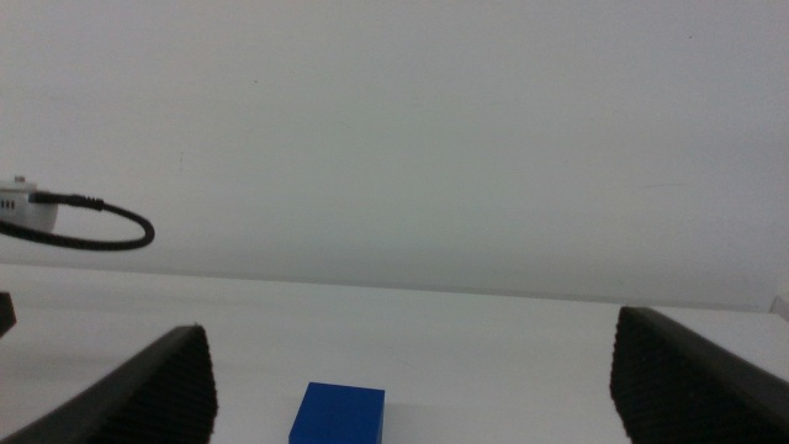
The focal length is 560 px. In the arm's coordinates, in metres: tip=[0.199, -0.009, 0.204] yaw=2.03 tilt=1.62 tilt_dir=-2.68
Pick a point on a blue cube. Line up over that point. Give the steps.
Blue cube: pixel (338, 413)
Going straight down, the gripper lands: below the image
Offset right in the image: about -0.030 m
Offset up in the image: about 0.211 m
Image right, in the arm's axes = (cos(yaw), sin(yaw)) = (cos(2.03), sin(2.03)) = (-0.443, 0.896)
Image up, in the arm's axes = (-sin(yaw), cos(yaw)) = (-0.896, -0.443)
Move = offset right * image right + offset up * image up = -0.030 * (-0.443, 0.896) + 0.211 * (-0.896, -0.443) = (-0.176, -0.120) m
Target = tip + move = (0.199, -0.009) + (-0.176, -0.120) = (0.023, -0.129) m
Length of the move = sqrt((-0.176)^2 + (-0.120)^2) = 0.213 m
Lined up before the move (within 0.02 m)? 0.213 >= 0.02, so no
